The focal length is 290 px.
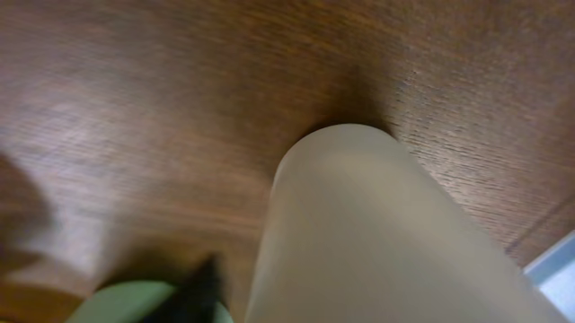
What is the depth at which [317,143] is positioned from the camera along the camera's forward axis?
0.346ft

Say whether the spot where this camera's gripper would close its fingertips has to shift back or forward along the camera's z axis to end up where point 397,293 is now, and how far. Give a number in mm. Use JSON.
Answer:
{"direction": "back", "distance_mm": 52}

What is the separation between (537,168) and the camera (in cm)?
13.4

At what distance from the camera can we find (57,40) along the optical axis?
9.8cm

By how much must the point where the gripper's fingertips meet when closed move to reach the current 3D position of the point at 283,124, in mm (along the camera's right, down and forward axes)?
(-1, -49, 23)

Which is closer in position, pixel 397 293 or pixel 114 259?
pixel 397 293

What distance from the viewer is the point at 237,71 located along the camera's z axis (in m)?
0.105

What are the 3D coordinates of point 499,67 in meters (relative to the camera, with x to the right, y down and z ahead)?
(0.078, -0.035, 0.106)

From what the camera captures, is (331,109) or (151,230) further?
(151,230)

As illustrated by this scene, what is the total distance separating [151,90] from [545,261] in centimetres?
23.3

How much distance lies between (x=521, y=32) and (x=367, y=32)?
5.3 centimetres

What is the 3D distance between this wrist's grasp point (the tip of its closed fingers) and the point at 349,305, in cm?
5.3

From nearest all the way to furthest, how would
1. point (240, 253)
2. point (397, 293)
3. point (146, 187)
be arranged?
point (397, 293)
point (146, 187)
point (240, 253)

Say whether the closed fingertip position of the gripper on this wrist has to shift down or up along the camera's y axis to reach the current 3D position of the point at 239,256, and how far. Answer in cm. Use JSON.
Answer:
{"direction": "down", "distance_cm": 1.9}

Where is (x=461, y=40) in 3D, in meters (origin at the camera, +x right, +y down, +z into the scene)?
(0.060, -0.043, 0.101)

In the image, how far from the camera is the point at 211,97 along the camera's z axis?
0.364 ft

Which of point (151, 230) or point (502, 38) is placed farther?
point (151, 230)

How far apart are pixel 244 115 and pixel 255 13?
0.037m

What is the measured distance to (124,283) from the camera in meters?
0.170

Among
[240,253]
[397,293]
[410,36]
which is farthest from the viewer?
[240,253]

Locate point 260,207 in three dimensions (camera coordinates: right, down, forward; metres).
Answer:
(-0.014, 0.022, 0.144)

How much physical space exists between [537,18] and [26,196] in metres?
0.221

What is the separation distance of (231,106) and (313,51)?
0.037 meters

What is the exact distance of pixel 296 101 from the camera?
0.112 meters

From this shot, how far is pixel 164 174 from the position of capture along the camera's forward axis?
0.431ft

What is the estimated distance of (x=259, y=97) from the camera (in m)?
0.111

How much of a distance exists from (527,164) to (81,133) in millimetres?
195
